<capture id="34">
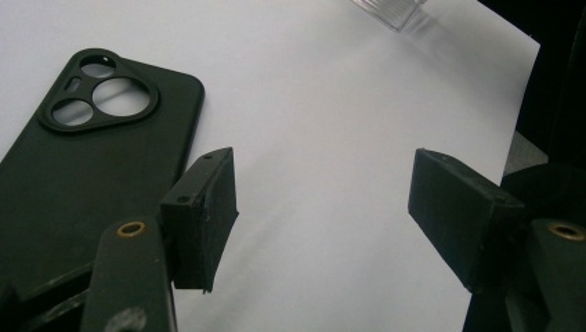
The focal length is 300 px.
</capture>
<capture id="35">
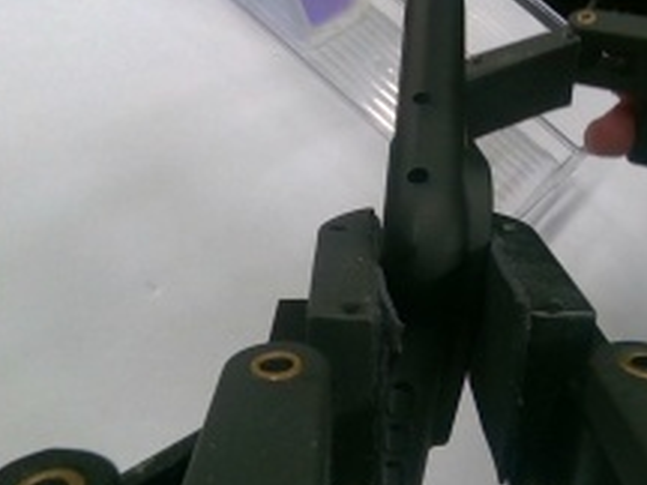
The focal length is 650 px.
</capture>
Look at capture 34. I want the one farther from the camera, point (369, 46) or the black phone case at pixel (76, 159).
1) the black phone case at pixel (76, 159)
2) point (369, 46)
2
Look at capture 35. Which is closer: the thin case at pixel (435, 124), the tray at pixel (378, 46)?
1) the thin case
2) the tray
1
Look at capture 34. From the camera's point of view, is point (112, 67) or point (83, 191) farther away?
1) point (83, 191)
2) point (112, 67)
2
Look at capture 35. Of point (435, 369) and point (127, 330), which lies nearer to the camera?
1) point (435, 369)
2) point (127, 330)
1
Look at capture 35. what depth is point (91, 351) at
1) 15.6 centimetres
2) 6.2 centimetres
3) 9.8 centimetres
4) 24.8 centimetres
4
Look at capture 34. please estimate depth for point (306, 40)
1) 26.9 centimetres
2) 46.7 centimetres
1
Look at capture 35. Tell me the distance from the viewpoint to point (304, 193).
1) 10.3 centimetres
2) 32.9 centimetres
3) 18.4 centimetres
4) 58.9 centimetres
2
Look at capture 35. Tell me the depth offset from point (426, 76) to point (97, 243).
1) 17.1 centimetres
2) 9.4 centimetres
1
